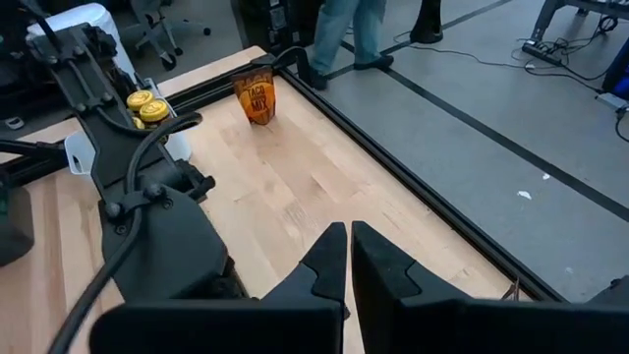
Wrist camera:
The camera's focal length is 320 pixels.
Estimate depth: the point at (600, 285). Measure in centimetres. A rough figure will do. Depth: 118 centimetres.
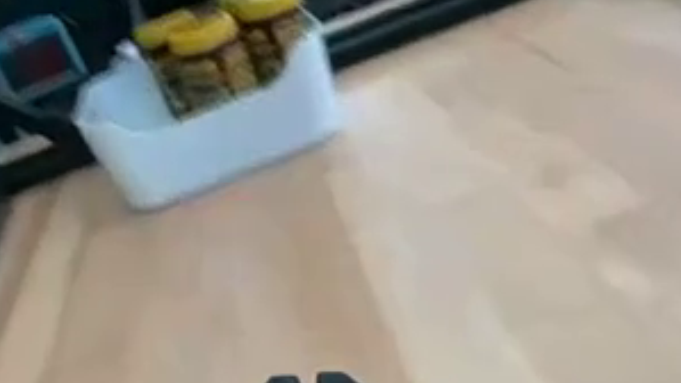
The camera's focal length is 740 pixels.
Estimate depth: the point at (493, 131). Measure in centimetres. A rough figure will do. Depth: 51 centimetres.
